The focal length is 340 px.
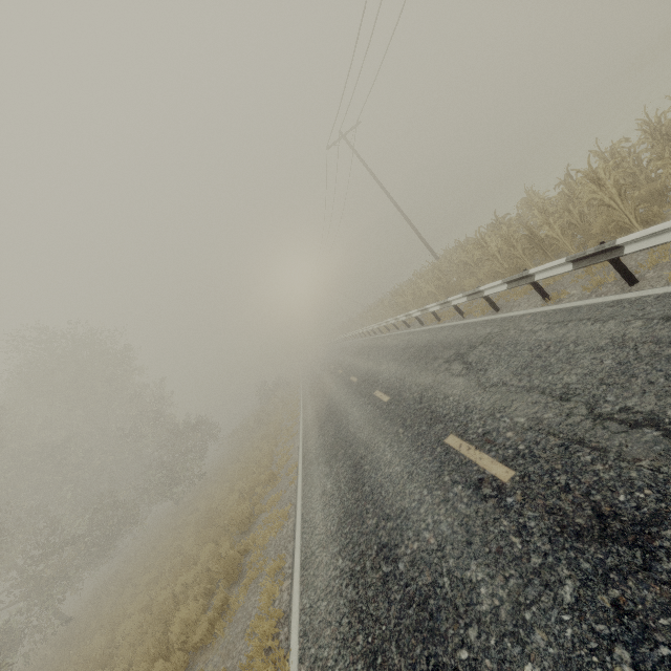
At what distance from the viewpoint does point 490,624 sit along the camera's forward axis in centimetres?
286

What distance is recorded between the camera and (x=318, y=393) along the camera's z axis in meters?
21.8

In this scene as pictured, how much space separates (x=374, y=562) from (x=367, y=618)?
0.72 metres

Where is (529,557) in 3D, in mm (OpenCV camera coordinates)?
(1772, 2020, 3057)

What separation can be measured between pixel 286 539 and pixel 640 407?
24.5ft

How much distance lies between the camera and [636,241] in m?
4.99

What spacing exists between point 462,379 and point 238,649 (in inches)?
255

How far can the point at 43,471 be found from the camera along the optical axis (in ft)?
70.6

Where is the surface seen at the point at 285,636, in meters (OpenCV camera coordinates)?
(-0.76, 4.58, 5.10)

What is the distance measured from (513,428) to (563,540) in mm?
1851

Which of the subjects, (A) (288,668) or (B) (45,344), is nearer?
(A) (288,668)

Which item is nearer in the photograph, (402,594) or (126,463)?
(402,594)

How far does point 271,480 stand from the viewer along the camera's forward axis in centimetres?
1287

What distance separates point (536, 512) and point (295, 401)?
26873 millimetres

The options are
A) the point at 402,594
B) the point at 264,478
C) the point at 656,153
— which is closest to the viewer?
the point at 402,594

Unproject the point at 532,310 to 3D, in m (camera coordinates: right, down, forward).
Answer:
(4.50, -0.56, 7.68)

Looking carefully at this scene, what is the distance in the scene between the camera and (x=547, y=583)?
9.10ft

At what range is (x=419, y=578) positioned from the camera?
3.81m

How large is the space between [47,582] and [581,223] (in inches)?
1178

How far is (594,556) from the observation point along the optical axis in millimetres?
2674

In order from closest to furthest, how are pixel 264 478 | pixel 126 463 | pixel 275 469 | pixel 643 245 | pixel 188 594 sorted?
pixel 643 245 < pixel 188 594 < pixel 264 478 < pixel 275 469 < pixel 126 463
